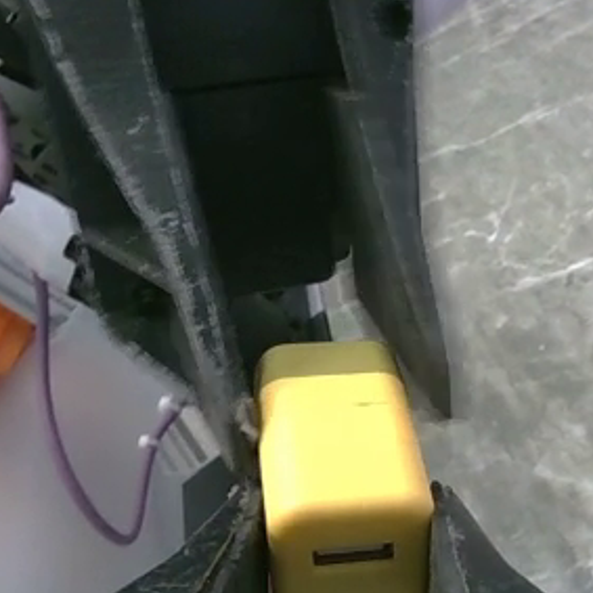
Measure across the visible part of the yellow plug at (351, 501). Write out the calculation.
True size ≈ 2.5 cm
Endpoints: (264, 509), (431, 495)
Size in pixels = √((431 − 264)² + (509 − 495)²) = 168 px
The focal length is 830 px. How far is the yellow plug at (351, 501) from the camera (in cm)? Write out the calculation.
Distance = focal length × true size / size in pixels = 830 × 2.5 / 168 = 12.4 cm
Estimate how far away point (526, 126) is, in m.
0.503
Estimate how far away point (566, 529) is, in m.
0.350
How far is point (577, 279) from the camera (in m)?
0.415
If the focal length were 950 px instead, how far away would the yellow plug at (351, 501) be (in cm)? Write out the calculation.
Distance = focal length × true size / size in pixels = 950 × 2.5 / 168 = 14.1 cm
